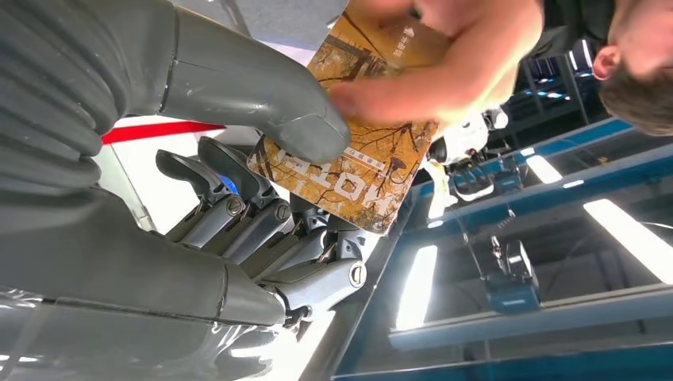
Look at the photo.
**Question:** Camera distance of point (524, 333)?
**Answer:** Roughly 7.0 feet.

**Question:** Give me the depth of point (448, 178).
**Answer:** It's 6.6 feet away.

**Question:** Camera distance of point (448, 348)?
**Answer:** 7.6 feet from the camera.

